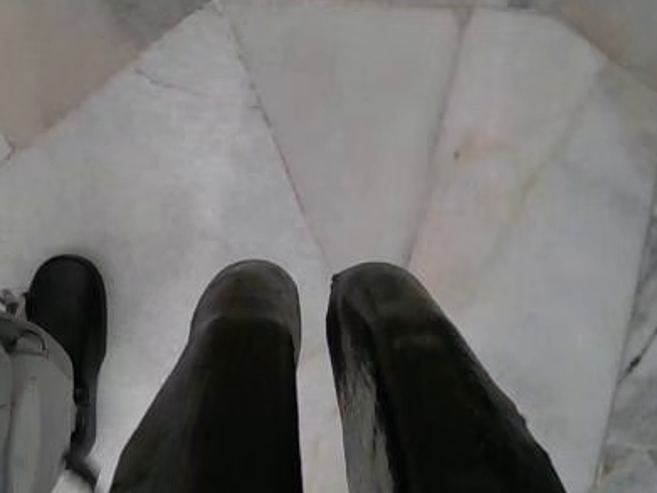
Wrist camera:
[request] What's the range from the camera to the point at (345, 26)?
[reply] Approximately 66.3 centimetres
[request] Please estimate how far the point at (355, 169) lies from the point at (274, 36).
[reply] Approximately 15.0 centimetres
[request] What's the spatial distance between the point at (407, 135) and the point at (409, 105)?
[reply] Approximately 3.0 centimetres
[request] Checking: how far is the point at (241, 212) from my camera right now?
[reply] Approximately 65.7 centimetres
